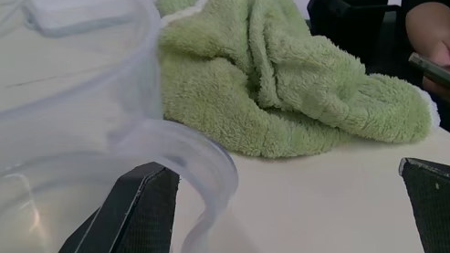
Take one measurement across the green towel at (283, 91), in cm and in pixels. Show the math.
Actual span ~ 8.1 cm
Edge pixels: (238, 153), (325, 37)
Apparent span = sqrt((325 - 238)**2 + (153 - 37)**2) = 145 px
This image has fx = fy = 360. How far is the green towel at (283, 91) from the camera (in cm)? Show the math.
Distance from the camera = focal length * actual span / apparent span = 360 * 8.1 / 145 = 20.1 cm
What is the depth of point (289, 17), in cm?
23.5
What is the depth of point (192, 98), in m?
0.21
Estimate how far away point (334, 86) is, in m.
0.20
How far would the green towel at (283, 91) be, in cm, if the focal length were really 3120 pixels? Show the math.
Distance from the camera = focal length * actual span / apparent span = 3120 * 8.1 / 145 = 174.3 cm
